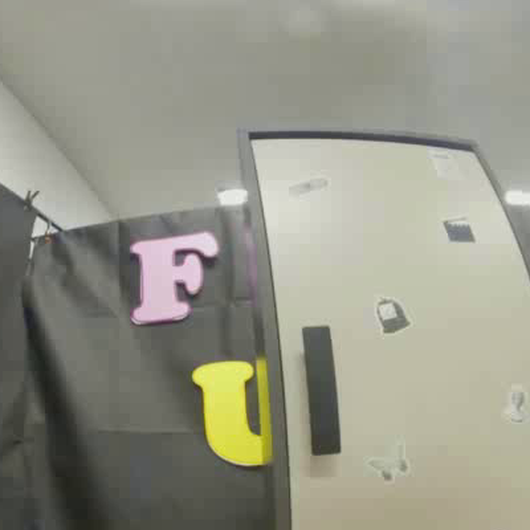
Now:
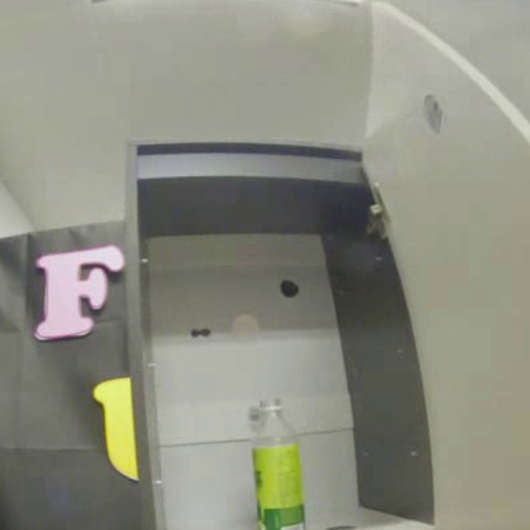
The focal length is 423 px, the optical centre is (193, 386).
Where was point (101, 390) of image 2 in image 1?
[200, 373]
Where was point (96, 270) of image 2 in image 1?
[190, 256]
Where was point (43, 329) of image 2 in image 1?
[139, 313]
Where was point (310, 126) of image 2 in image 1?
[385, 113]
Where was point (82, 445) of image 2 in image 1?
[181, 428]
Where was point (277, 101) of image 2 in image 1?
[351, 88]
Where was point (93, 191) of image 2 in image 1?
[173, 180]
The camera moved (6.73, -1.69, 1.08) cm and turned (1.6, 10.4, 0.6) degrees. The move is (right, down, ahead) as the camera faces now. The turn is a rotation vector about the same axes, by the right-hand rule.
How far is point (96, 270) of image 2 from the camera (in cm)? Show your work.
Same point in image 1: (190, 256)
Lens distortion: too large to triangulate
Estimated depth ≈ 135.4 cm
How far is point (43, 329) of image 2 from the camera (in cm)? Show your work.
Same point in image 1: (139, 313)
Lens distortion: too large to triangulate
Estimated depth ≈ 127.9 cm
